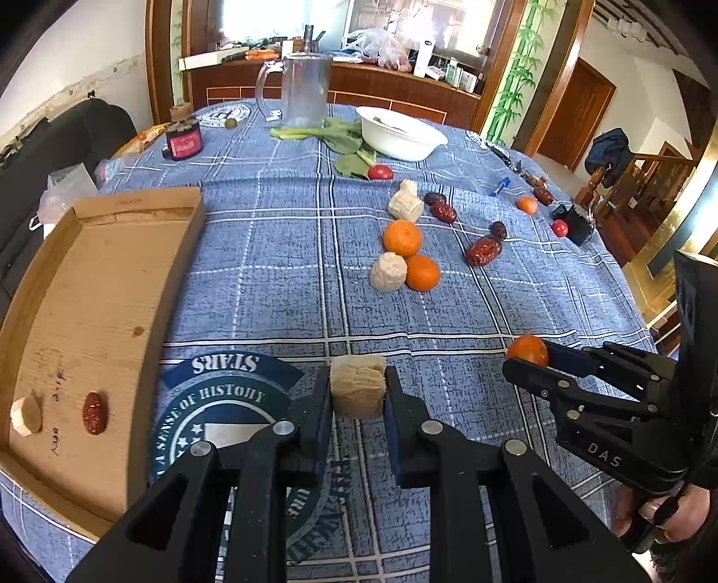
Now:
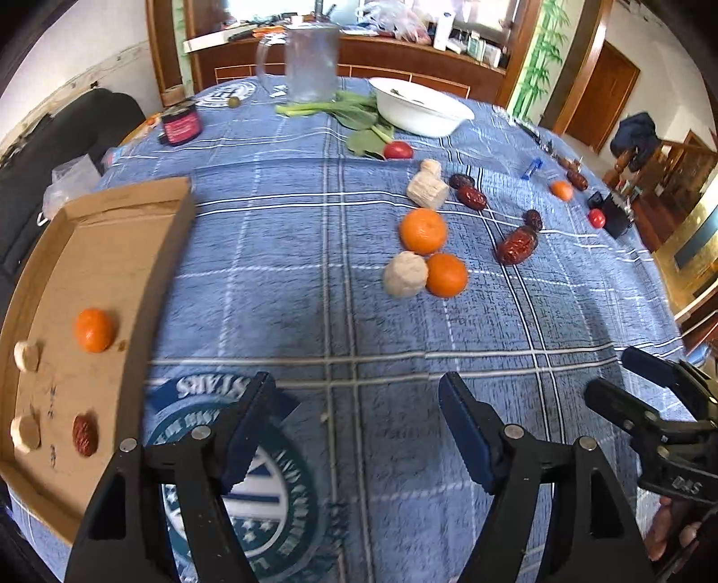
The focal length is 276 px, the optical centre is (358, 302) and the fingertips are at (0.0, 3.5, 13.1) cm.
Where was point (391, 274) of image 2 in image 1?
[377, 271]
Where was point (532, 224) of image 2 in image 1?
[498, 233]
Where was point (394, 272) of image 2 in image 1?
[379, 269]
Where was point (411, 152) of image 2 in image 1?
[391, 174]
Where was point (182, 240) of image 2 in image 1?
[194, 243]
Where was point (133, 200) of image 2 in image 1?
[145, 205]
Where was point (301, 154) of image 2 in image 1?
[296, 174]
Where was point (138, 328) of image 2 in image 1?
[158, 317]
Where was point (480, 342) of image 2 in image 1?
[453, 327]
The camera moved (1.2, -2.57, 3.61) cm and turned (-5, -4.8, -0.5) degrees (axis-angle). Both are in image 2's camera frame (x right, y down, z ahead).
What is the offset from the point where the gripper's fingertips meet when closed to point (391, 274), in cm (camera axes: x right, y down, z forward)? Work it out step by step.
Same point in image 1: (377, 271)
Lens distortion: small
Without the rotation = (377, 271) rotated by (5, 4.8, 0.5) degrees = (401, 246)
Disparity in y = 246 - 274 = -28 px
Pixels from centre = 246 - 302 = -56 px
Depth = (focal length * move down - pixels from centre * move ahead) / disparity = (276 * (-2.57) - (-56) * 3.61) / (-28) = (-709.32 - (-202.16)) / (-28) = -507.16 / (-28) = 18.1 cm
Right of the camera = (x - centre x) * depth / focal length = (391 - 358) * 18.1 / 276 = 2.2 cm
Down from the camera = (y - centre y) * depth / focal length = (274 - 302) * 18.1 / 276 = -1.8 cm
From the fingertips = (right, down, depth) - fingertips = (2.2, -1.8, 18.1) - (0.0, 3.5, 13.1) = (2.2, -5.3, 5.0) cm
If I closed now, would that point be between the fingertips? no
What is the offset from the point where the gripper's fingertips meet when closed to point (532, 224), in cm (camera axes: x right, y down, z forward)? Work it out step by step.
Same point in image 1: (498, 233)
Lens distortion: too large to triangulate
Depth: about 24.5 cm
Right of the camera: about 18.8 cm
Down from the camera: about -8.4 cm
From the fingertips = (right, down, depth) - fingertips = (18.8, -8.4, 24.5) - (0.0, 3.5, 13.1) = (18.8, -11.9, 11.4) cm
If I closed now, would that point be between the fingertips? no
